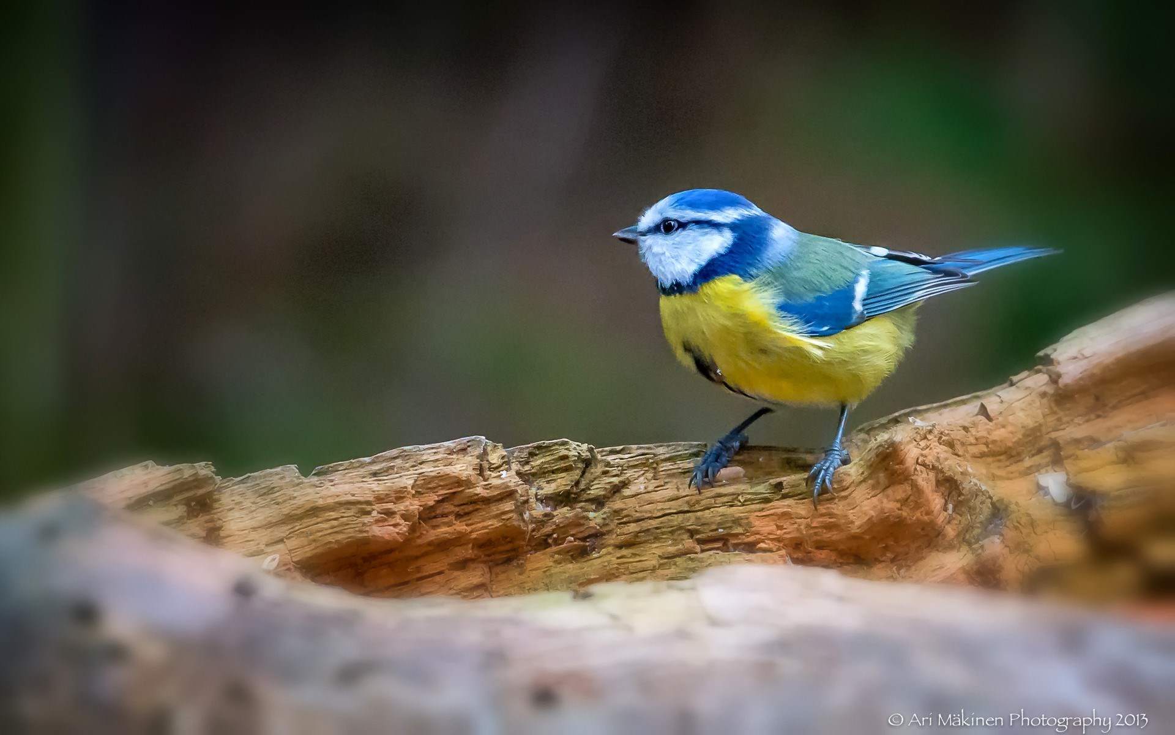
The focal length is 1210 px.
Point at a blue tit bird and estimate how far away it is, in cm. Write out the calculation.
Position in the image: (786, 309)
Edge pixels: (614, 235), (1047, 253)
Span in the image = sqrt((1047 - 614)**2 + (253 - 235)**2) = 433 px
Real span ~ 10.7 cm
Distance = focal length * real span / span in the image = 1210 * 10.7 / 433 = 29.9 cm
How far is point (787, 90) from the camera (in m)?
0.358
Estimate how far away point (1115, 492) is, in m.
0.242
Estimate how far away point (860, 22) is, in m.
0.332
